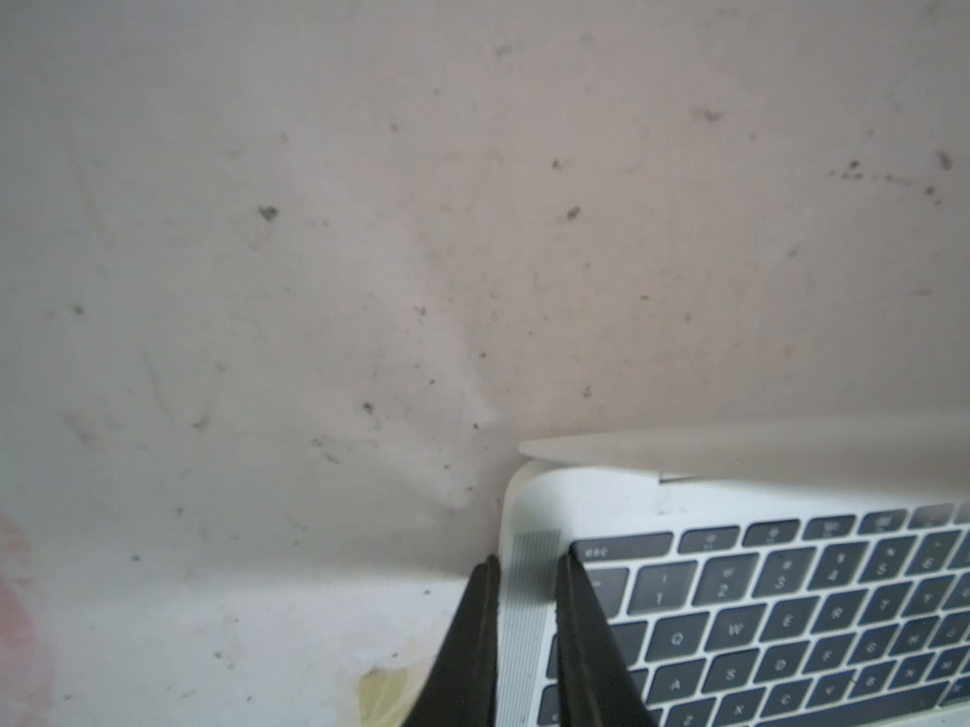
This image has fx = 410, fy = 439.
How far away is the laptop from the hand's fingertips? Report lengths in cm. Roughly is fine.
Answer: 10
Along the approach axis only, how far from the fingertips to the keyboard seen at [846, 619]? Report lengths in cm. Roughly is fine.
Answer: 2
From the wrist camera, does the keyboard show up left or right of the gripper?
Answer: right
